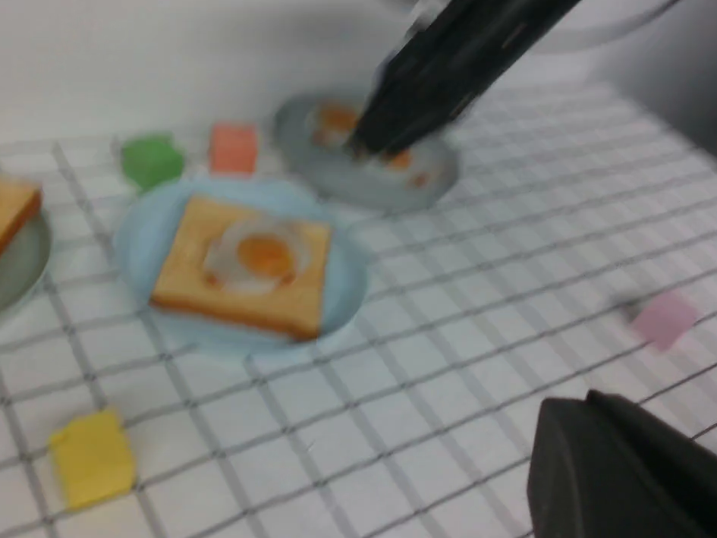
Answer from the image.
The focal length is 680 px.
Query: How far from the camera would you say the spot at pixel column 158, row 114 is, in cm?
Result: 61.4 cm.
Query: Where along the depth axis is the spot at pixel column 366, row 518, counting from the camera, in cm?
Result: 39.3 cm.
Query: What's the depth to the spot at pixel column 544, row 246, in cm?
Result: 67.4 cm.
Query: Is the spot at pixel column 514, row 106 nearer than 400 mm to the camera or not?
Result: Nope.
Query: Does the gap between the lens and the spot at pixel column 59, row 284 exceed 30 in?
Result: Nope.
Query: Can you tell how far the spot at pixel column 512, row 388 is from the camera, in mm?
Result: 515 mm.
